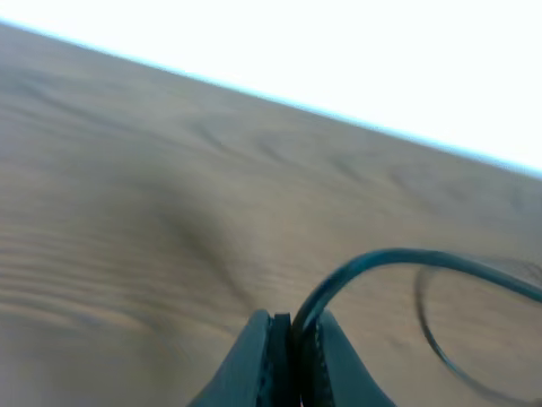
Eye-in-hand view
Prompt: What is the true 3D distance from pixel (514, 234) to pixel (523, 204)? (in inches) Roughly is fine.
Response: 3 inches.

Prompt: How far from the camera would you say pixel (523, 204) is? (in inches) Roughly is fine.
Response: 24 inches.

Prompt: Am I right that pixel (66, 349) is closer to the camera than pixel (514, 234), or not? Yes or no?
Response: Yes.

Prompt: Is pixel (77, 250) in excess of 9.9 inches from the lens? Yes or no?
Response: Yes.

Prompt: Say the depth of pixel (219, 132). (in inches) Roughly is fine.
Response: 19 inches.

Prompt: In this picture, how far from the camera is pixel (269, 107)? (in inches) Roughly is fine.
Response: 21 inches.

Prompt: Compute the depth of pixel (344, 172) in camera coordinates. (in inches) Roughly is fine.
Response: 20 inches.

